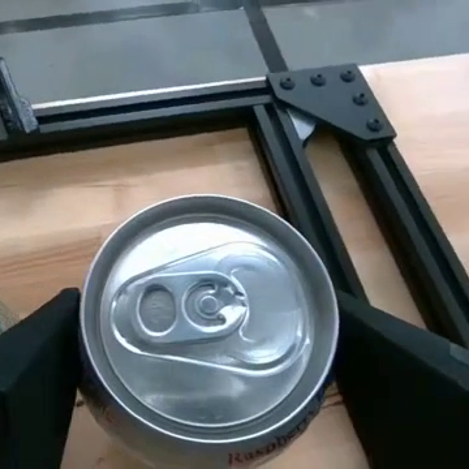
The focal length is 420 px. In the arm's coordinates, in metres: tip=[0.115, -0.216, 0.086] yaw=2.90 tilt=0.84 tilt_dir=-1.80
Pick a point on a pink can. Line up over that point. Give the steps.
Pink can: pixel (203, 313)
Going straight down, the gripper lands at: (214, 305)
Offset right in the picture ~ -0.003 m
Offset up in the picture ~ -0.008 m
Picture right, in the arm's axes = (cos(yaw), sin(yaw)) = (cos(2.90), sin(2.90)) = (-0.971, 0.239)
Picture up, in the arm's axes = (-sin(yaw), cos(yaw)) = (-0.239, -0.971)
Move = offset right * picture right + offset up * picture up = -0.003 * (-0.971, 0.239) + (-0.008) * (-0.239, -0.971) = (0.005, 0.007) m
New position = tip + move = (0.115, -0.216) + (0.005, 0.007) = (0.120, -0.209) m
Length of the move = sqrt(0.005**2 + 0.007**2) = 0.009 m
Lined up to begin with (within 0.02 m)? 0.009 < 0.02, so yes
